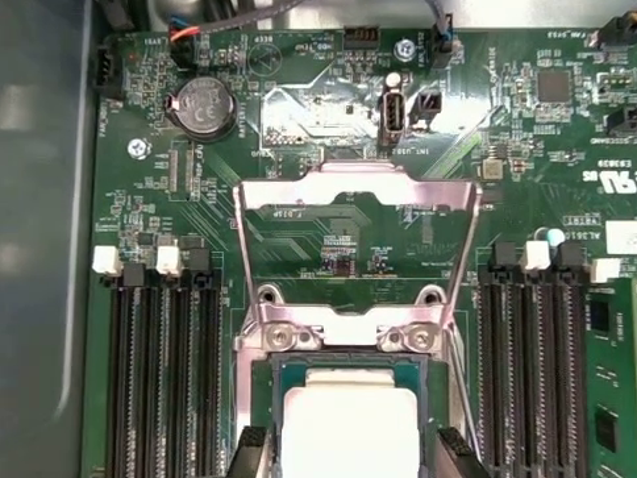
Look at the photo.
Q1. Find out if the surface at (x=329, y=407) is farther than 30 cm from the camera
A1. no

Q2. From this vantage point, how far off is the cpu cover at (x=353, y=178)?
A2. ~12.9 cm

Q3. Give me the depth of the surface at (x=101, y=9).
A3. ~18.4 cm

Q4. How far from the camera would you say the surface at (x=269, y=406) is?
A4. ~17.5 cm

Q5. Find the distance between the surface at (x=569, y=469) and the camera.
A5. ~16.9 cm

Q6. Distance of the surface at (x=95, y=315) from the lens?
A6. ~17.7 cm

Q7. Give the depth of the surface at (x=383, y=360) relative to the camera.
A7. ~17.1 cm

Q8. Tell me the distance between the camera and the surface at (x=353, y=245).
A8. ~18.0 cm

